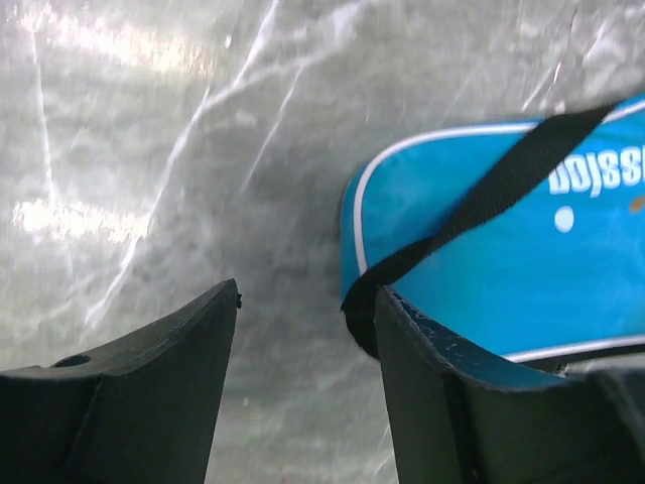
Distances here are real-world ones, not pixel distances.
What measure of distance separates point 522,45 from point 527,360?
148mm

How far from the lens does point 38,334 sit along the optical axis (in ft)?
0.54

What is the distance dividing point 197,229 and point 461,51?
0.14 meters

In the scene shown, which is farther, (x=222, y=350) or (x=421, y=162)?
(x=421, y=162)

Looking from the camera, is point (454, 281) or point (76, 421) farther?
point (454, 281)

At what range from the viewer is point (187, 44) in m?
0.15

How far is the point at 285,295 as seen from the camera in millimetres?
188

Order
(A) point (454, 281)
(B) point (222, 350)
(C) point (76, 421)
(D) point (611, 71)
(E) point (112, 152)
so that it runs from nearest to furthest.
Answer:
(C) point (76, 421) < (B) point (222, 350) < (E) point (112, 152) < (A) point (454, 281) < (D) point (611, 71)

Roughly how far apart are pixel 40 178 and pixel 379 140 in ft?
0.45

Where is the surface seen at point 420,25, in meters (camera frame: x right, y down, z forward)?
(0.043, -0.095, 0.169)

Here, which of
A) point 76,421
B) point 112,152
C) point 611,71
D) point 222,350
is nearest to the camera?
point 76,421

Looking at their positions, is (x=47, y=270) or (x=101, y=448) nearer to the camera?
(x=101, y=448)

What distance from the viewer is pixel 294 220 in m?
0.18

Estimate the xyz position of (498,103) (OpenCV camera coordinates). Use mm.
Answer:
(86, -68, 189)

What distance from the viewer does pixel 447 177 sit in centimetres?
17.4

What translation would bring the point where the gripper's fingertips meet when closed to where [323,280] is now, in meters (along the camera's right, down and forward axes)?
(0.007, 0.000, 0.042)

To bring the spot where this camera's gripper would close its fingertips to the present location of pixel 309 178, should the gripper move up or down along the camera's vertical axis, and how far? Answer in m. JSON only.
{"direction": "up", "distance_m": 0.047}

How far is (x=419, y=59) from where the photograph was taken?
6.82 inches

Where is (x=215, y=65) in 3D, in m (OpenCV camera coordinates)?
(-0.041, -0.070, 0.153)

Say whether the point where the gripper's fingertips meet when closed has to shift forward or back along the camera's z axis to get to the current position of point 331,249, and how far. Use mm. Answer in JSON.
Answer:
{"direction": "forward", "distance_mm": 38}

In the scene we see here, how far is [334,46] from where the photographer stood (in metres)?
0.16

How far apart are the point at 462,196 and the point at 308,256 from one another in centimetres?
7.4

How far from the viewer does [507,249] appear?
0.570 ft

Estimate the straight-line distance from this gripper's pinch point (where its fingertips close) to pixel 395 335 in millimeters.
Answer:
49

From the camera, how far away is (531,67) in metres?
0.19

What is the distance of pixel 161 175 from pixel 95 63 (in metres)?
0.05

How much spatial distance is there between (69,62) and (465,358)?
16.1 cm
